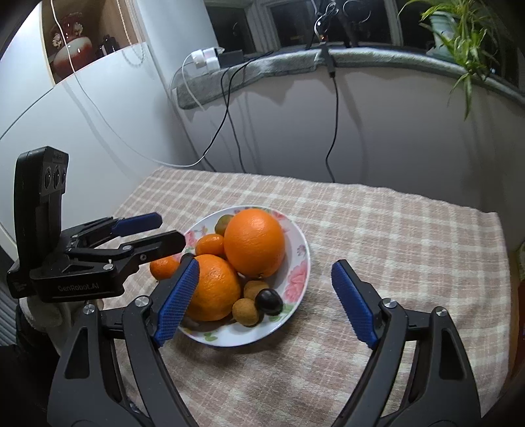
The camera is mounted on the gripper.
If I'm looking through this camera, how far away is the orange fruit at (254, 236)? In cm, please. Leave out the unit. 18.7
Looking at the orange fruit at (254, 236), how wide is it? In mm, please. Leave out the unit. 61
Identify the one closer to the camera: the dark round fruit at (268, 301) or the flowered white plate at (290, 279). dark round fruit
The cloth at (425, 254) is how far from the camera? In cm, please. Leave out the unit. 18.1
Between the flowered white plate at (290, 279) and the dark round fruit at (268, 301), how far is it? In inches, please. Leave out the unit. 1.5
